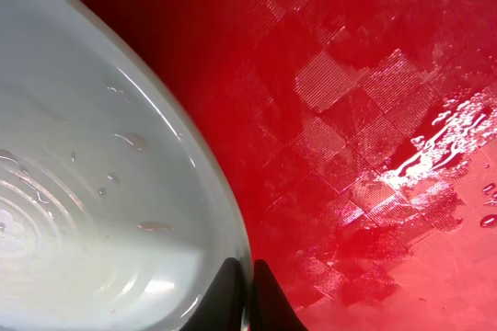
The wet plate at pixel <64, 185> lands on which side, right or left, if the image is flipped side-to-side?
Right.
To put the wet tray at pixel <395, 138> at the image centre by turning the camera, should the camera turn left or right?
Right.
